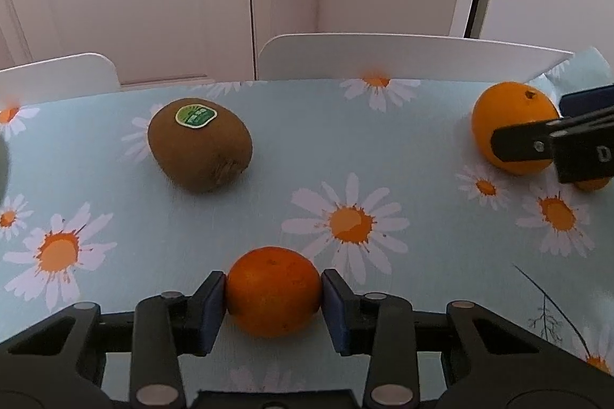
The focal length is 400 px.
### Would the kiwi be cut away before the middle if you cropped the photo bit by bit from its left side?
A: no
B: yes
B: yes

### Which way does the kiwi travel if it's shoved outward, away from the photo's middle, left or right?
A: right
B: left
B: left

